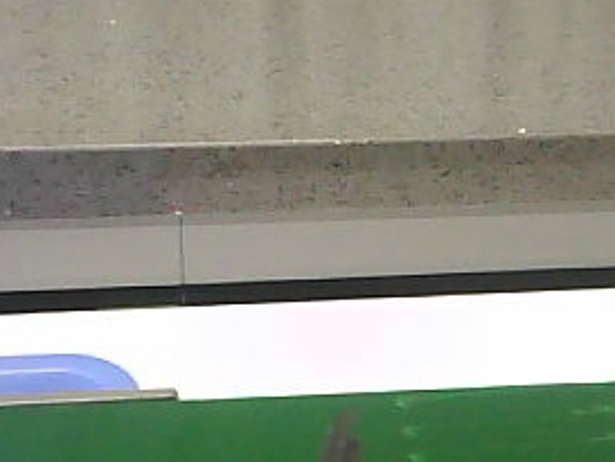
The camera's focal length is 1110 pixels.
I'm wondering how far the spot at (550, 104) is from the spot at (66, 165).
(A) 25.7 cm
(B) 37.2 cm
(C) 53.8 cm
(A)
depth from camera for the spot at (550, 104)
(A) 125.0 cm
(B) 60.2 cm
(B)
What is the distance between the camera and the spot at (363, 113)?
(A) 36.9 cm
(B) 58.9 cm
(B)
